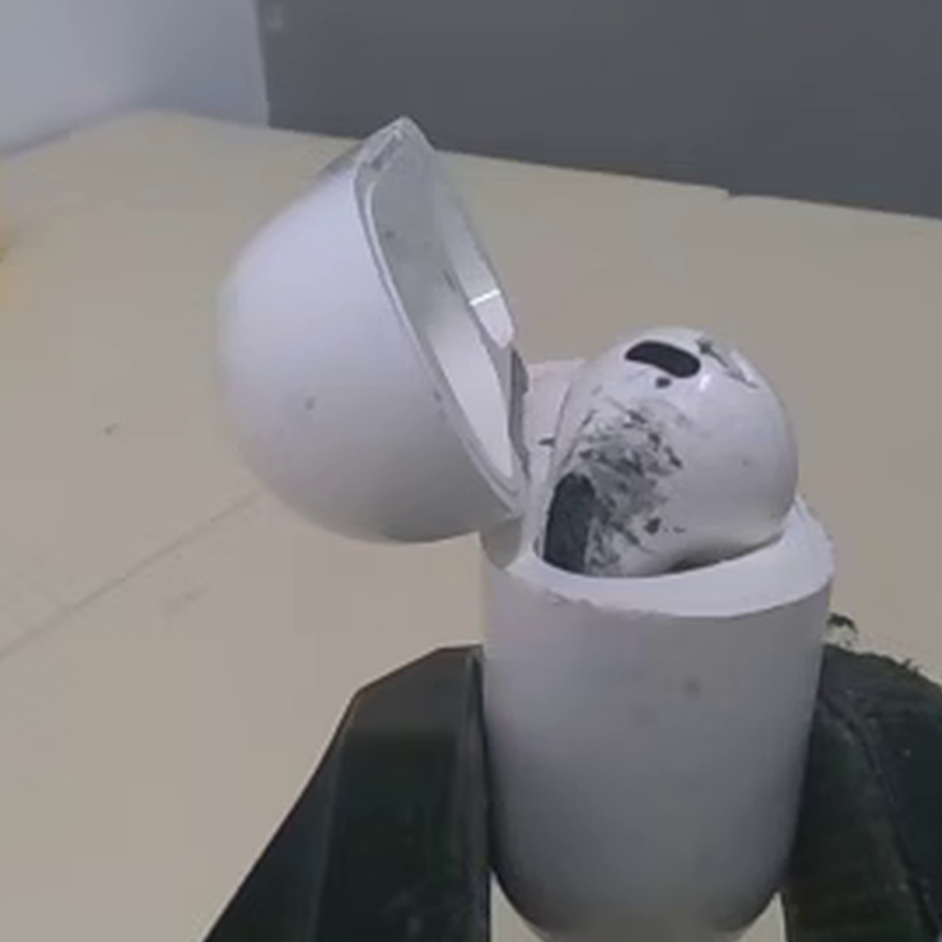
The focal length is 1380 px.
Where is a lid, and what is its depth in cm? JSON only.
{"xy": [372, 376], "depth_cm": 6.9}
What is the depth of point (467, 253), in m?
0.08
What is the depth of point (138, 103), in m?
0.81
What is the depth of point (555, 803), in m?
0.08
